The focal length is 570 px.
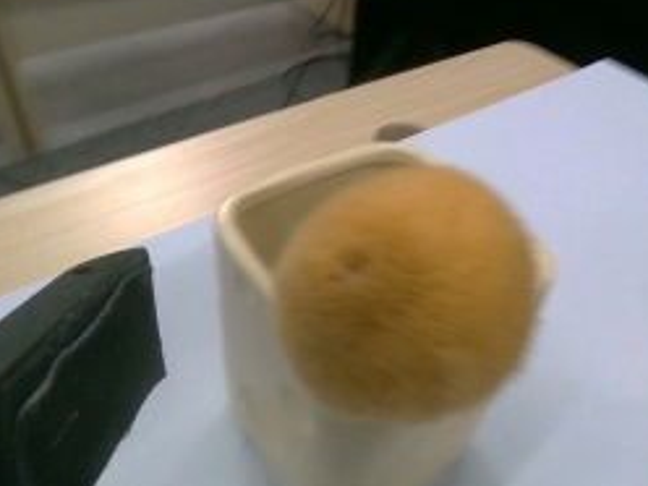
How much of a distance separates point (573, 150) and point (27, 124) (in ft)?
4.35

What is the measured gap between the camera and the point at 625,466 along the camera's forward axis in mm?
234

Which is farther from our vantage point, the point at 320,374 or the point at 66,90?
the point at 66,90

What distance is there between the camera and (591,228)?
346 mm

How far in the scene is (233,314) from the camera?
177mm

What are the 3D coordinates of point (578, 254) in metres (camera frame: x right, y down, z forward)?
(0.152, 0.007, 0.328)

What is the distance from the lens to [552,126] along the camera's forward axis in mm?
430

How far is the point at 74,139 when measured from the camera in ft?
4.93

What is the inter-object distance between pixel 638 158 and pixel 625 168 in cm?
2.1

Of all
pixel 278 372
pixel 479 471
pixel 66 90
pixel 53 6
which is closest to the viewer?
pixel 278 372

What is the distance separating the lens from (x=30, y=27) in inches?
49.30

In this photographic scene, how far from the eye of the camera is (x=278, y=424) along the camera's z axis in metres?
0.18

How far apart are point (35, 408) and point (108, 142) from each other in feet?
5.14

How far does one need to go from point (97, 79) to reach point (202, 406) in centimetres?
143.6

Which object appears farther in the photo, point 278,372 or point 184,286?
point 184,286

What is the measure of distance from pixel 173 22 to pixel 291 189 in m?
1.43

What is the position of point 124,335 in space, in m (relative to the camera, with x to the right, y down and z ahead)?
(-0.028, 0.013, 0.083)

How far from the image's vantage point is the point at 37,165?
1420 millimetres

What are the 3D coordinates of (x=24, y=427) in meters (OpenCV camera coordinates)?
(-0.032, 0.020, 0.062)

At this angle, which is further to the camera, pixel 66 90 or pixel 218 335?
pixel 66 90

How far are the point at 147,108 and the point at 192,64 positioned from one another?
0.587 ft

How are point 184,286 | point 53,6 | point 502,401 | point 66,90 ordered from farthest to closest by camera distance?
point 66,90 > point 53,6 > point 184,286 > point 502,401

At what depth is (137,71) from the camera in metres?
1.54
